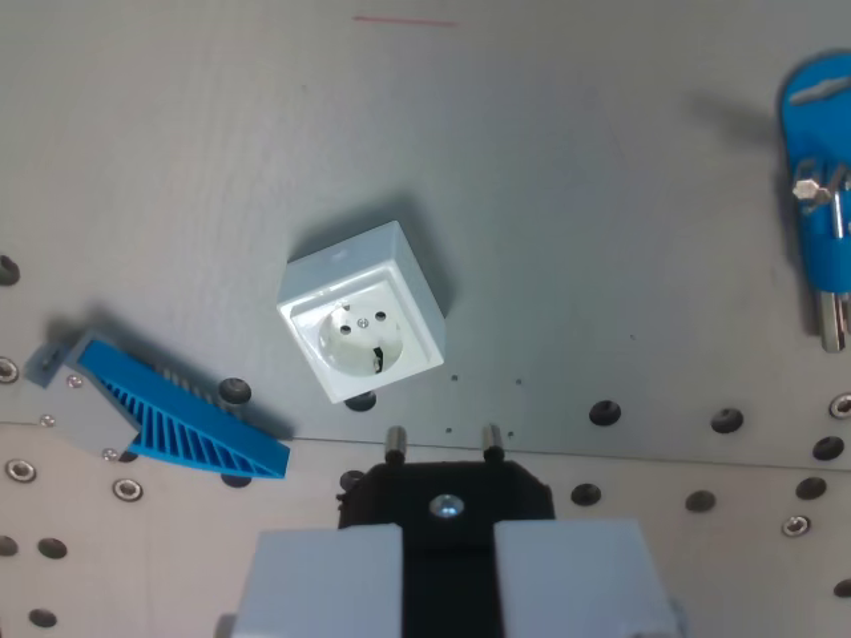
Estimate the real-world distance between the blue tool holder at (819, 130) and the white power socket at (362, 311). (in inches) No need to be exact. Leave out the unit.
9
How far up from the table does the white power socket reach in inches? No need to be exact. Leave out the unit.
2
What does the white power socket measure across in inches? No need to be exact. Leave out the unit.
3
